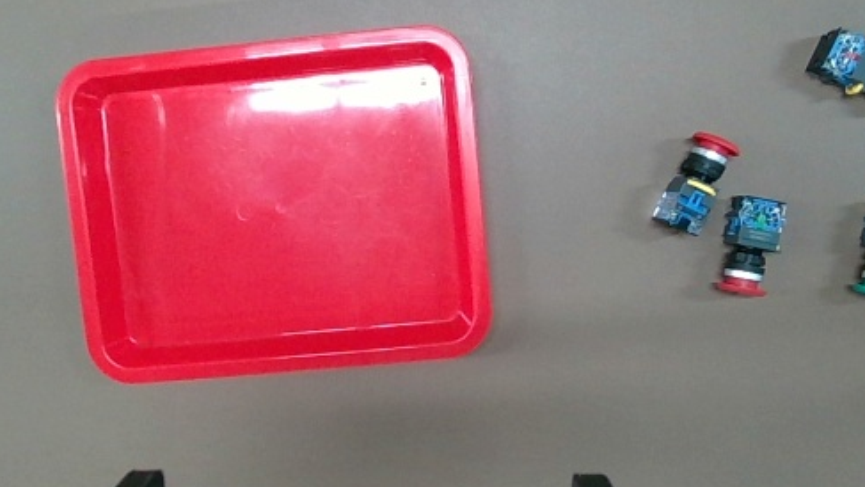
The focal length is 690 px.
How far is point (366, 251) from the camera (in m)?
0.579
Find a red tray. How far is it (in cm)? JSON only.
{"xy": [276, 210], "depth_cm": 57.9}
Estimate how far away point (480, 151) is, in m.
0.567
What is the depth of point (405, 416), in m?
0.590
